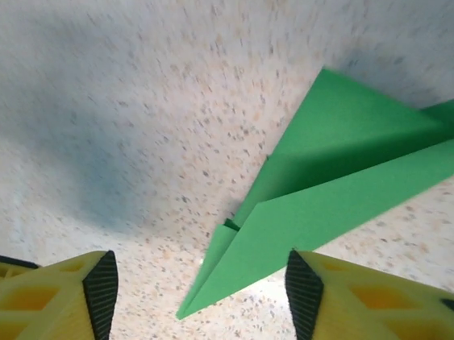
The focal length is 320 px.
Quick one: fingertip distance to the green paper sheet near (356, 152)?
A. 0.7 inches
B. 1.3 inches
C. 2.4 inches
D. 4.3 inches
D. 4.3 inches
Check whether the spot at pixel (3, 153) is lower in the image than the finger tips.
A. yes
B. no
B. no
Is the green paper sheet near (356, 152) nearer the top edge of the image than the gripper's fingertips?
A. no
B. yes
B. yes
